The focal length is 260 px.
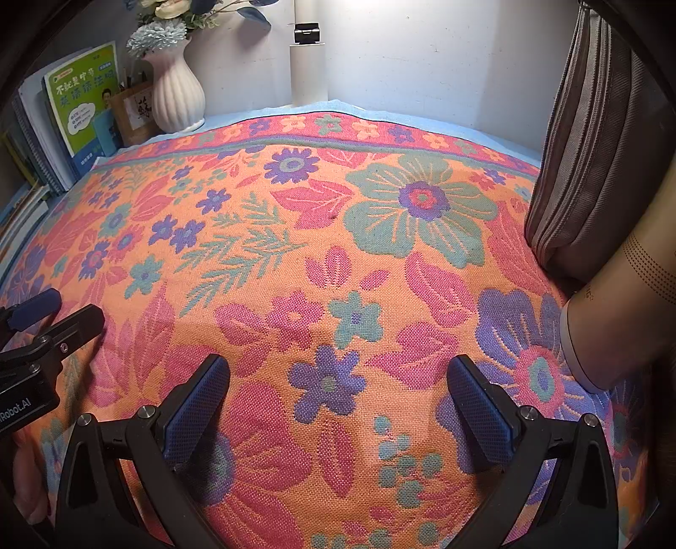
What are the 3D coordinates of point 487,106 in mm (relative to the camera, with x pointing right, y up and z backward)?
(236, 271, -281)

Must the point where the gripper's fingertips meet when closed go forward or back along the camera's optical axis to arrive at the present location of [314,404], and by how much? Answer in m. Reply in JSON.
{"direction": "back", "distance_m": 0.030}

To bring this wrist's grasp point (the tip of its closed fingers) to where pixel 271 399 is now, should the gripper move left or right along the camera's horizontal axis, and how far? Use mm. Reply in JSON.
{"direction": "left", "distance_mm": 28}

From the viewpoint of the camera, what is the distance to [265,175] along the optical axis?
19.3 cm

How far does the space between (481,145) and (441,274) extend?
0.21 metres

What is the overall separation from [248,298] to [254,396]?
1.99 inches

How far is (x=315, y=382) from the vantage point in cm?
10.5

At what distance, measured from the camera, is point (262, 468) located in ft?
0.27

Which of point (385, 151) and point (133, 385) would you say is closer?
point (133, 385)

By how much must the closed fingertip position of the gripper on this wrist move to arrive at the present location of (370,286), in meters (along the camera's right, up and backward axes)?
(0.017, 0.034, -0.003)

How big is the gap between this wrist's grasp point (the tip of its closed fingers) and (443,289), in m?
0.07

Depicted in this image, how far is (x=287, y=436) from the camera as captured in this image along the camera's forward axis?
0.09m

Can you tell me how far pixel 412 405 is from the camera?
98 millimetres

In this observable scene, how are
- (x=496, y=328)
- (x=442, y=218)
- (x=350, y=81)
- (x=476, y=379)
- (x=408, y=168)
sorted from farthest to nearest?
(x=350, y=81) > (x=408, y=168) > (x=442, y=218) > (x=496, y=328) > (x=476, y=379)

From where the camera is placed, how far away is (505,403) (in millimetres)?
66

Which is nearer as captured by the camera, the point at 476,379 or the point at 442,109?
the point at 476,379

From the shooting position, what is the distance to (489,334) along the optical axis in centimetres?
11.3

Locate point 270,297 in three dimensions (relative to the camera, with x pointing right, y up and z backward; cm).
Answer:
(-3.3, -0.8, -12.9)

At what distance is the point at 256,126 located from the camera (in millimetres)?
233

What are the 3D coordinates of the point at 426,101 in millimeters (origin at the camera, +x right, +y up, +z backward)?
(137, 274, -306)

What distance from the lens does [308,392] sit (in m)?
0.10

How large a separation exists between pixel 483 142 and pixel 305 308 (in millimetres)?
354

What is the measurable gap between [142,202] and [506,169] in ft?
1.21

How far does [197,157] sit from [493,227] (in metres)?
0.29

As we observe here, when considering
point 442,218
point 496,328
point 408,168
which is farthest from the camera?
point 408,168

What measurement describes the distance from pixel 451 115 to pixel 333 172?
0.28 metres

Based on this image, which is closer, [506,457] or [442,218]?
[506,457]
